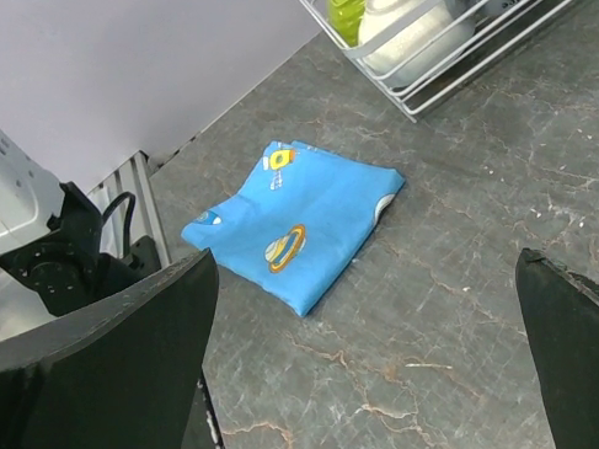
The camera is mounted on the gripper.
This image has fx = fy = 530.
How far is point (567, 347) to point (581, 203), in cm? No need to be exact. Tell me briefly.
roughly 28 cm
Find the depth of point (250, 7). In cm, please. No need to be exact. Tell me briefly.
About 75 cm from the camera.
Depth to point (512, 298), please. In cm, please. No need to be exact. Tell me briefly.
Maybe 34 cm.
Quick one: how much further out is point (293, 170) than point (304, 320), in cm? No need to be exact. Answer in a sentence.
Point (293, 170) is farther by 10 cm.
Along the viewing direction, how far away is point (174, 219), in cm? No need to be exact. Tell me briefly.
Looks like 64 cm.
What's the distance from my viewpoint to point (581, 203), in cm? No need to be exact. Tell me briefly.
Close to 34 cm.
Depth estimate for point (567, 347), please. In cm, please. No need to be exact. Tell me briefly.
11 cm.
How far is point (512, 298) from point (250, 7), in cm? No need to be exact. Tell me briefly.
Around 58 cm.
